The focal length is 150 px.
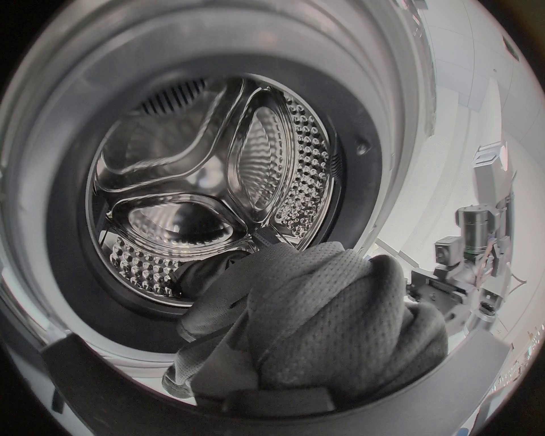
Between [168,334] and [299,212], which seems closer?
[168,334]

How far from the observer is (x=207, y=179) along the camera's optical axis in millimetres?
300

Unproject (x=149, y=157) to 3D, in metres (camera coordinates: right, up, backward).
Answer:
(-0.239, 0.119, -0.223)

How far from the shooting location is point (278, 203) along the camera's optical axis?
489mm

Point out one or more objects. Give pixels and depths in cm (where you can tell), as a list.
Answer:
- dark door seal (66, 238)
- drum (188, 169): 26.6 cm

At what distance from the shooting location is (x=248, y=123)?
301 millimetres

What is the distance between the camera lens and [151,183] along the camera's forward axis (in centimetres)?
24.7

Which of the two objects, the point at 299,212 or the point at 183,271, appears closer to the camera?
the point at 183,271

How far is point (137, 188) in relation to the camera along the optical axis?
237mm

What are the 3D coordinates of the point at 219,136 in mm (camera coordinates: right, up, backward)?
(-106, 167, -267)

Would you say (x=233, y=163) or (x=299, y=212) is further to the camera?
(x=299, y=212)

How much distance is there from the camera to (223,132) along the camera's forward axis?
0.269m

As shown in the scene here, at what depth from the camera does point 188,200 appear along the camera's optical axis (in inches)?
12.32

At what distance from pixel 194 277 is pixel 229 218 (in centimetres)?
19.1

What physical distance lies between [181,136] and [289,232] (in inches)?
14.70

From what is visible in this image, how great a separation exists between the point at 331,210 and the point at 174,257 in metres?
0.386

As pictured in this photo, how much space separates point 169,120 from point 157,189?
141mm

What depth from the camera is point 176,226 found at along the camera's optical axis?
34.5 cm
